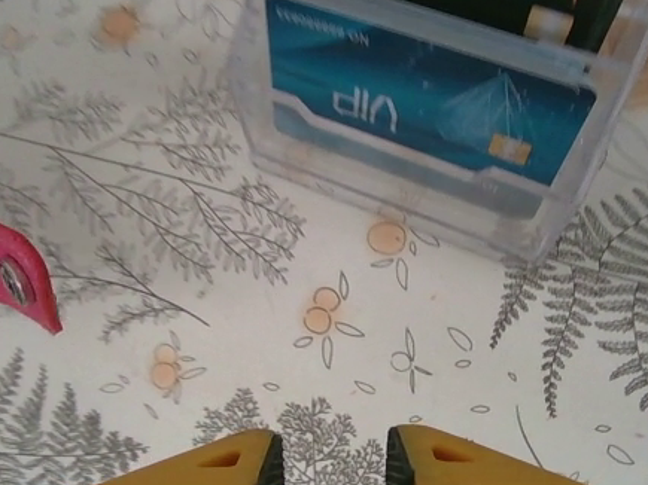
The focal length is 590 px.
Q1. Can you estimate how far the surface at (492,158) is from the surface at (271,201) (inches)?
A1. 3.1 in

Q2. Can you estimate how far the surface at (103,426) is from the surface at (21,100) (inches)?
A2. 5.2 in

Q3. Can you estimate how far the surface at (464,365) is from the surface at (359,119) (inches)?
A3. 3.4 in

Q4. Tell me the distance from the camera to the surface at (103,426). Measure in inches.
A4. 8.6 in

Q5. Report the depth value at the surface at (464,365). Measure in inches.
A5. 7.5 in

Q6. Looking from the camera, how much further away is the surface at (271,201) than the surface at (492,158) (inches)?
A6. 1.6 in

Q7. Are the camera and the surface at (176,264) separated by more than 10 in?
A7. Nope

